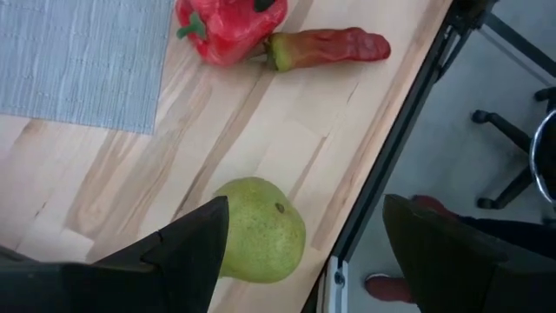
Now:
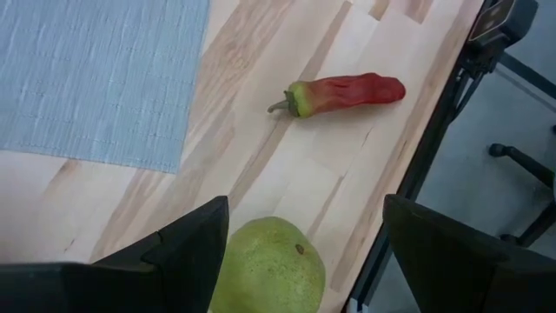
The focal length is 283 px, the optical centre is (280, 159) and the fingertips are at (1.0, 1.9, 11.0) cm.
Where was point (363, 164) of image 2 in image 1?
[346, 124]
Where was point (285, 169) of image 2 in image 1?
[266, 129]
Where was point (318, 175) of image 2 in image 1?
[300, 135]
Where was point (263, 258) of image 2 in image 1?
[242, 216]
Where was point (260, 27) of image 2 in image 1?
out of view
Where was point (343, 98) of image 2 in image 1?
[326, 53]
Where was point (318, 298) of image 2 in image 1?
[298, 255]
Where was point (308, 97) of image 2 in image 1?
[288, 49]
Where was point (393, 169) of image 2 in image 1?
[376, 129]
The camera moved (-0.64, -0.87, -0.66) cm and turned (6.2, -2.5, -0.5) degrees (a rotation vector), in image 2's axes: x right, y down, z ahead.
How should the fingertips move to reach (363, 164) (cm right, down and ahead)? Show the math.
Match in image 1: (346, 124)
Lens distortion: small
With the camera's turn undone = (346, 124) rotated by (-6.2, 2.5, 0.5) degrees = (359, 155)
Parallax in y = 155 − 164 = -9 px, too small to triangulate
Depth ≈ 28.5 cm
Right of the camera = (x − centre x) × depth ÷ focal length = (363 − 280) × 28.5 ÷ 283 = 8.4 cm
Down from the camera = (y − centre y) × depth ÷ focal length = (164 − 159) × 28.5 ÷ 283 = 0.5 cm
Offset = (right, down, depth) − fingertips = (8.4, 0.5, 28.5) − (1.0, 1.9, 11.0) = (7.4, -1.4, 17.5) cm
Between the fingers? no
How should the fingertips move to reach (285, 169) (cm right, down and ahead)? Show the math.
Match in image 1: (266, 129)
Lens distortion: small
With the camera's turn undone = (266, 129) rotated by (-6.2, 2.5, 0.5) degrees = (279, 160)
Parallax in y = 160 − 169 = -9 px, too small to triangulate
Depth ≈ 27.0 cm
Right of the camera = (x − centre x) × depth ÷ focal length = (285 − 280) × 27.0 ÷ 283 = 0.5 cm
Down from the camera = (y − centre y) × depth ÷ focal length = (169 − 159) × 27.0 ÷ 283 = 1.0 cm
Offset = (right, down, depth) − fingertips = (0.5, 1.0, 27.0) − (1.0, 1.9, 11.0) = (-0.5, -0.9, 16.0) cm
Between the fingers? no
